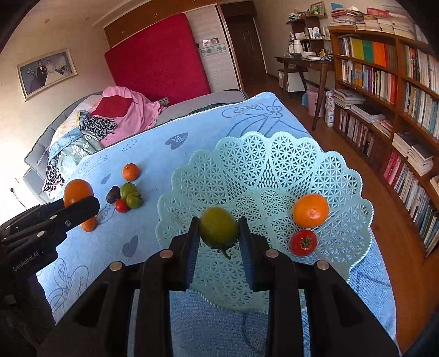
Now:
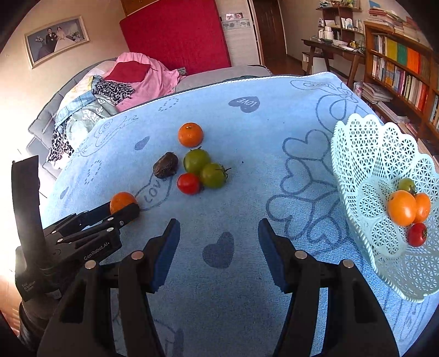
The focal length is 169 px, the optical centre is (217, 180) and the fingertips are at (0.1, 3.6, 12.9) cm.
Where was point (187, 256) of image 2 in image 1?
[115, 250]
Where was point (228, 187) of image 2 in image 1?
[143, 207]
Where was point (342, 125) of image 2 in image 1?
[208, 151]
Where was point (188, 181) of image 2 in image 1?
[119, 204]
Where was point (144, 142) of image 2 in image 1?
[107, 178]
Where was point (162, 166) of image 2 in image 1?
[111, 195]
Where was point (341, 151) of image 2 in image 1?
[206, 172]
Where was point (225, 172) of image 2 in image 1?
[140, 197]
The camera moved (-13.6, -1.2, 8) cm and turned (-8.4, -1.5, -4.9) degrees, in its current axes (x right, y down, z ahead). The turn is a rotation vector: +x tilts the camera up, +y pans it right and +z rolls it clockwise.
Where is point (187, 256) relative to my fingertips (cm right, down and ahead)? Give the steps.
Match in image 1: (115, 250)
Lens distortion: too large to triangulate
Depth ≈ 15.8 cm
Right of the camera ≈ -3.1 cm
Down from the camera ≈ 7.7 cm
From the fingertips = (right, down, depth) − fingertips = (-3.1, 7.7, 15.8) − (0.1, 3.6, 12.9) = (-3.2, 4.1, 2.9) cm
Between the fingers? no
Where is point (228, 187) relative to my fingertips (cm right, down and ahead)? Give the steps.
Match in image 1: (143, 207)
Lens distortion: too large to triangulate
Depth ≈ 19.9 cm
Right of the camera = (x − centre x) × depth ÷ focal length = (228 − 217) × 19.9 ÷ 169 = 1.3 cm
Down from the camera = (y − centre y) × depth ÷ focal length = (187 − 180) × 19.9 ÷ 169 = 0.8 cm
From the fingertips = (right, down, depth) − fingertips = (1.3, 0.8, 19.9) − (0.1, 3.6, 12.9) = (1.2, -2.8, 7.0) cm
Between the fingers? no
